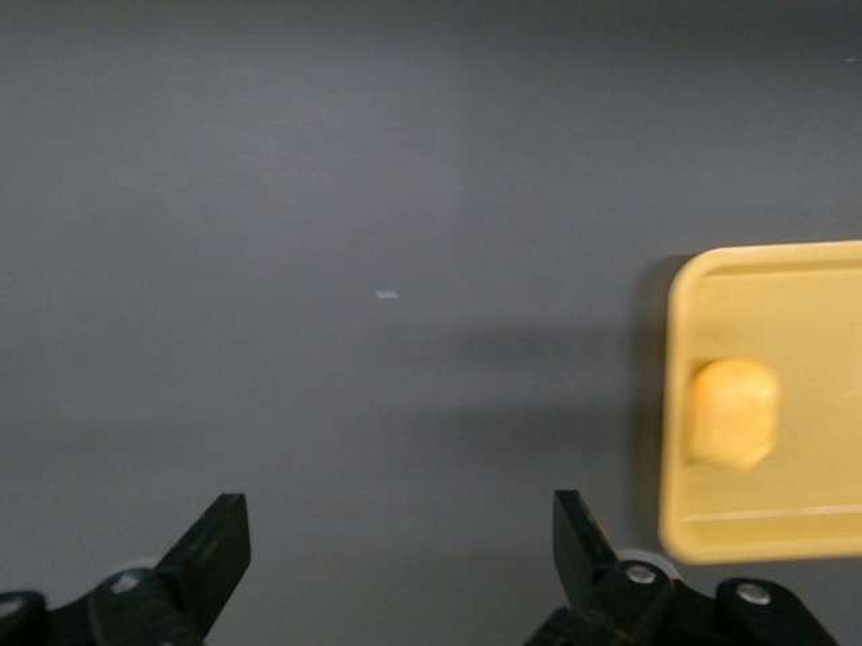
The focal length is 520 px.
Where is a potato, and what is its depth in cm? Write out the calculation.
Position in the image: (734, 411)
Edge pixels: (726, 467), (738, 358)
Apparent span = sqrt((738 - 726)^2 + (467 - 358)^2) = 110 px
Physical span: about 8.4 cm
Depth = focal length * physical span / apparent span = 520 * 8.4 / 110 = 39.7 cm
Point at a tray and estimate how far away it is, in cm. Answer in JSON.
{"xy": [808, 337], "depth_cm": 42.5}
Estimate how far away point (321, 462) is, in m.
0.439
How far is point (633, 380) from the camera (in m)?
0.432
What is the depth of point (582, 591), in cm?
11.9
